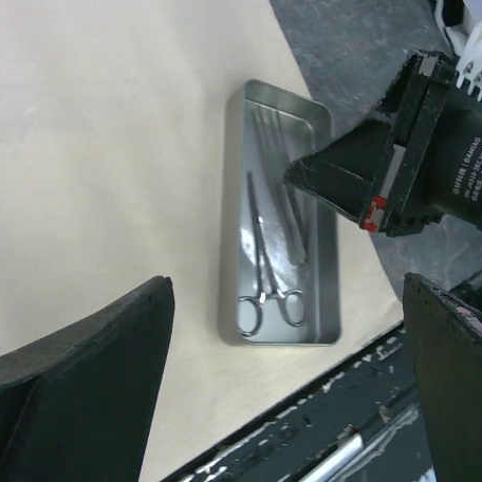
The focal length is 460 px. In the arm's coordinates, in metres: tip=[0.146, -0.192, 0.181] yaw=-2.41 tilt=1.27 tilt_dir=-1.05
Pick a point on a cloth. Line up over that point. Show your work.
Cloth: at (37, 86)
Spot straight below the gripper: (140, 334)
Offset right in the picture: about -0.081 m
Offset up in the picture: about 0.149 m
Picture right, in the arm's axes = (cos(yaw), sin(yaw)) = (cos(-2.41), sin(-2.41)) = (-0.744, -0.668)
Picture up, in the arm's axes = (-sin(yaw), cos(yaw)) = (0.668, -0.744)
Move = offset right * picture right + offset up * picture up = -0.081 * (-0.744, -0.668) + 0.149 * (0.668, -0.744) = (0.160, -0.057) m
Goal = tip + move = (0.146, -0.192) + (0.160, -0.057) = (0.306, -0.249) m
Distance to move = sqrt(0.160^2 + (-0.057)^2) = 0.170 m
Lined up already (within 0.02 m)? 0.170 >= 0.02, so no
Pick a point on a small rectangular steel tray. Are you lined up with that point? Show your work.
Small rectangular steel tray: at (277, 122)
Spot straight below the gripper: (140, 334)
Offset right in the picture: about 0.097 m
Offset up in the picture: about 0.182 m
Picture right, in the arm's axes = (cos(yaw), sin(yaw)) = (cos(-2.41), sin(-2.41)) = (-0.744, -0.668)
Picture up, in the arm's axes = (-sin(yaw), cos(yaw)) = (0.668, -0.744)
Move = offset right * picture right + offset up * picture up = 0.097 * (-0.744, -0.668) + 0.182 * (0.668, -0.744) = (0.049, -0.200) m
Goal = tip + move = (0.146, -0.192) + (0.049, -0.200) = (0.195, -0.392) m
Distance to move = sqrt(0.049^2 + (-0.200)^2) = 0.206 m
Lined up (within 0.02 m)? 0.206 >= 0.02, so no
